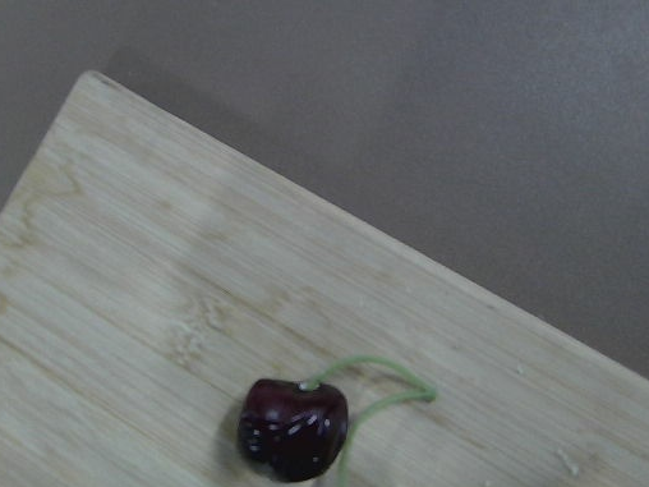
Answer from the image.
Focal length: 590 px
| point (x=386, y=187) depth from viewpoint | 18.8cm |
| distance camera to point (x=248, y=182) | 17.7cm |
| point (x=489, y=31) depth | 18.8cm |
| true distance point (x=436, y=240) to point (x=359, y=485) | 7.5cm |
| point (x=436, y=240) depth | 18.6cm |
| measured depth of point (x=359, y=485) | 17.0cm |
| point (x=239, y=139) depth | 19.3cm |
